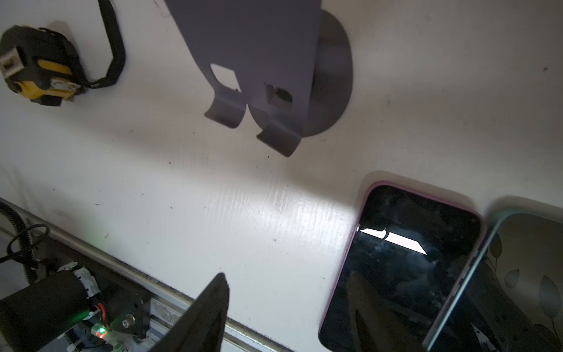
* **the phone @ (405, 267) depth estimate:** 0.141m
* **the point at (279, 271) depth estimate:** 0.179m
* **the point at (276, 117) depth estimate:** 0.103m
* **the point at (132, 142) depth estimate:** 0.204m
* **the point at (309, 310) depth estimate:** 0.178m
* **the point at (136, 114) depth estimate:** 0.196m
